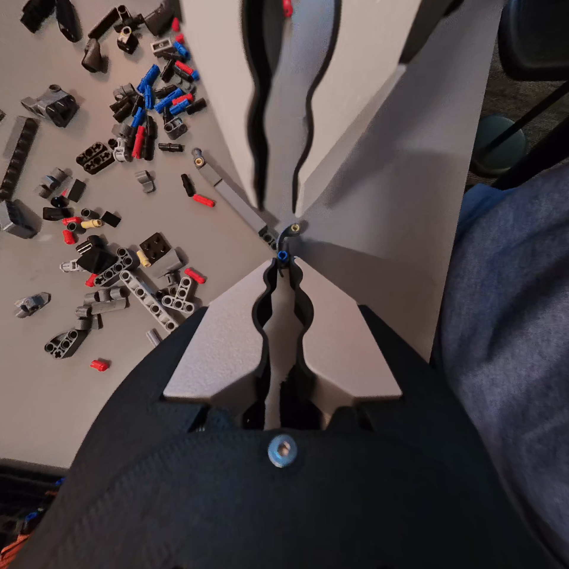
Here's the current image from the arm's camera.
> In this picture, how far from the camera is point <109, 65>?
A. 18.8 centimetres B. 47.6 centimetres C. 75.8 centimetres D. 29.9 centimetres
A.
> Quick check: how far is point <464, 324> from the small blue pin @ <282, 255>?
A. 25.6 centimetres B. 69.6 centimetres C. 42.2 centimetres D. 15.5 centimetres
D.
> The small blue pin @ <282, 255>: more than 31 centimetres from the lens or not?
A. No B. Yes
A.
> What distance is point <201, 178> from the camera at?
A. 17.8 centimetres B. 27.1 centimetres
A.
